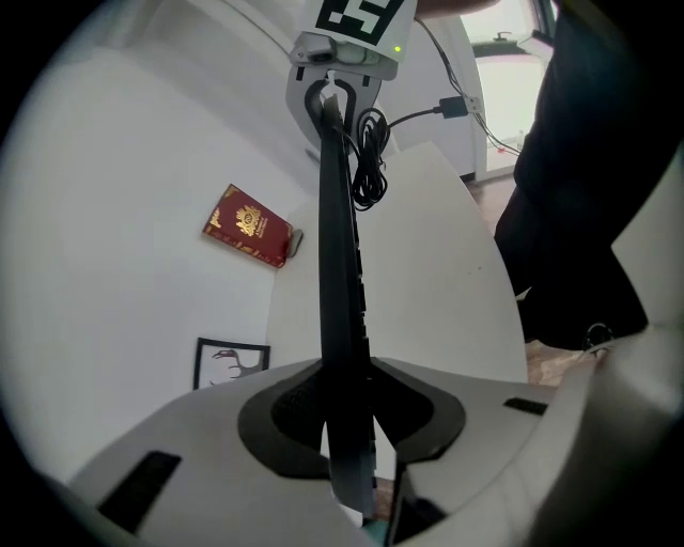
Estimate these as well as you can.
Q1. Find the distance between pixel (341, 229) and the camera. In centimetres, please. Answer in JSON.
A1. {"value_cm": 10.5}

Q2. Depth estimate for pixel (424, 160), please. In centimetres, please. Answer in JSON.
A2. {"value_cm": 35.0}

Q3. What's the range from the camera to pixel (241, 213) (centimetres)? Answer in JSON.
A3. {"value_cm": 41.7}

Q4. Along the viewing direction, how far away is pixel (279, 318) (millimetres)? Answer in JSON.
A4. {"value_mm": 450}

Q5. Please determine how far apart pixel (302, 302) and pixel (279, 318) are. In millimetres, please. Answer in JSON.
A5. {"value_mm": 105}

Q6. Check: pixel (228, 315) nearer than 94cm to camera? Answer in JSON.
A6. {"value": true}

